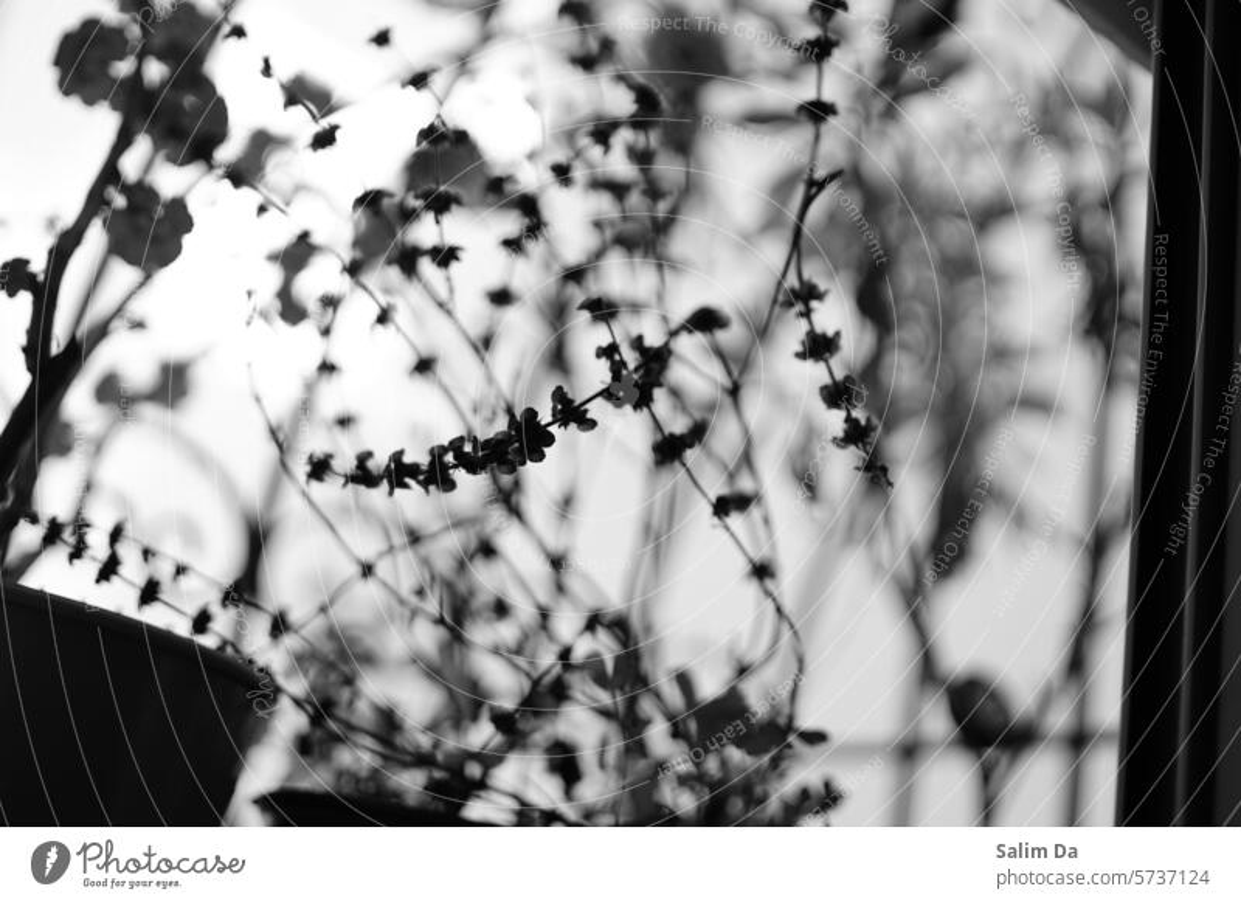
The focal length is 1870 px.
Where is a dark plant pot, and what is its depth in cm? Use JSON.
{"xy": [348, 810], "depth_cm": 89.4}
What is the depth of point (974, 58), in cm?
92.0
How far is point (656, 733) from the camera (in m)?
0.905
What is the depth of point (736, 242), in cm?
92.1
